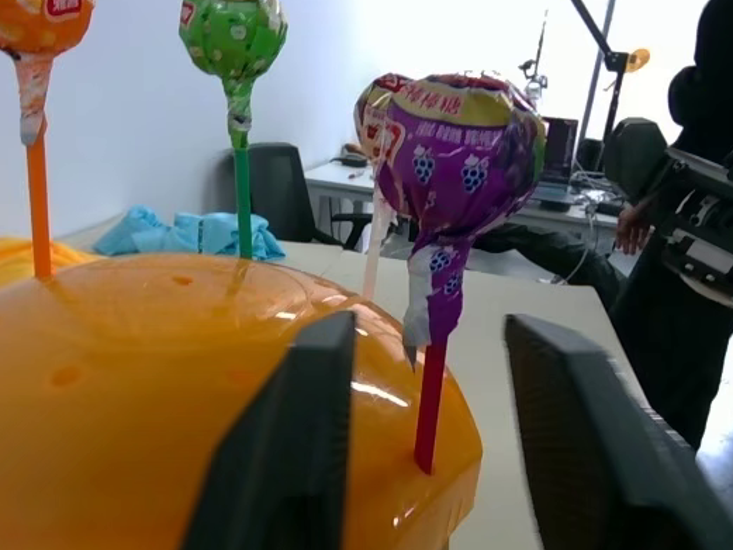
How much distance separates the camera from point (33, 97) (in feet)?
0.542

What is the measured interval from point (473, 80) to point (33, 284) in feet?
0.396

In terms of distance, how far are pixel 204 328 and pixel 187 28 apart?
0.083 m

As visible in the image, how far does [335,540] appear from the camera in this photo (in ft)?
0.243

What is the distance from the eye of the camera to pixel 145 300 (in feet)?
0.458

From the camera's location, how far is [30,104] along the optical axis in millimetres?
166

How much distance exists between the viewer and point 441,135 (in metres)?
0.100

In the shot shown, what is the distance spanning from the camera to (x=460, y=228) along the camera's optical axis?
3.96 inches

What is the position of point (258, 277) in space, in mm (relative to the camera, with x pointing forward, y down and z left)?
(162, 1, 31)

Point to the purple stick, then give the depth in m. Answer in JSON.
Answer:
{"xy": [426, 407], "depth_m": 0.115}

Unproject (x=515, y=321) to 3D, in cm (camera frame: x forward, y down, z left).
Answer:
(11.0, 0.9, -3.0)

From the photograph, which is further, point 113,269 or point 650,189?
point 650,189

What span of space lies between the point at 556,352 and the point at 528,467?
0.029m

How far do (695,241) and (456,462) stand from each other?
0.159 meters

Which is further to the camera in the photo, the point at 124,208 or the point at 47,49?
the point at 124,208

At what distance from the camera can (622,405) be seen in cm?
6.9

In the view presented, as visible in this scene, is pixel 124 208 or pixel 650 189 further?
pixel 124 208

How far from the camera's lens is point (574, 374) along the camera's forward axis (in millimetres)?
75
